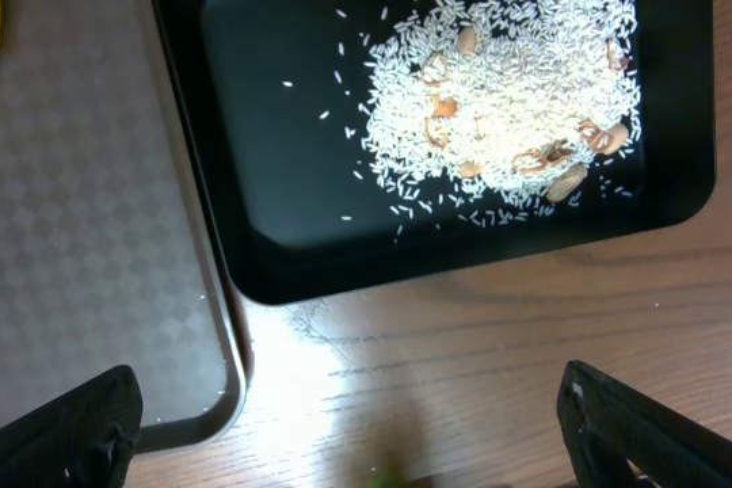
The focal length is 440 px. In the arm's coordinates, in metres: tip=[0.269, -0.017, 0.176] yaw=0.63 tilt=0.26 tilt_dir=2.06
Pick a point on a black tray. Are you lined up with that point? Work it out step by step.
Black tray: at (277, 156)
Where the gripper would land: (331, 247)
Error right in the picture ~ -0.033 m
Error up in the picture ~ 0.056 m
Picture right, in the arm's axes = (cos(yaw), sin(yaw)) = (cos(0.63), sin(0.63)) = (0.808, 0.589)
Picture up, in the arm's axes = (-sin(yaw), cos(yaw)) = (-0.589, 0.808)
Move = error right * picture right + error up * picture up = -0.033 * (0.808, 0.589) + 0.056 * (-0.589, 0.808) = (-0.060, 0.026) m
Target = tip + move = (0.269, -0.017) + (-0.060, 0.026) = (0.209, 0.009) m
Length of the move = sqrt((-0.060)**2 + 0.026**2) = 0.065 m
Lined up (within 0.02 m)? 0.065 >= 0.02, so no
